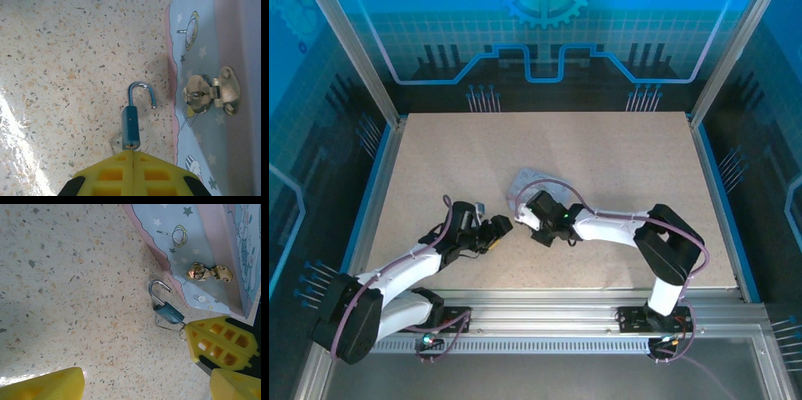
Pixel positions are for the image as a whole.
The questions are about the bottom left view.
Which way, up or down in its own camera frame, should the end effector shift to point directly at the tin box at (198, 231)?
Answer:
Up.
What's the forward offset of the tin box at (198, 231) from the fingertips along the tool axis?
Answer:
2.7 inches.
How far off are the gripper fingertips from the padlock at (171, 312)?
Answer:
3.4 inches.
Estimate the left/right move needed to align the gripper with the tin box at (198, 231).
Answer:
1.4 inches right.
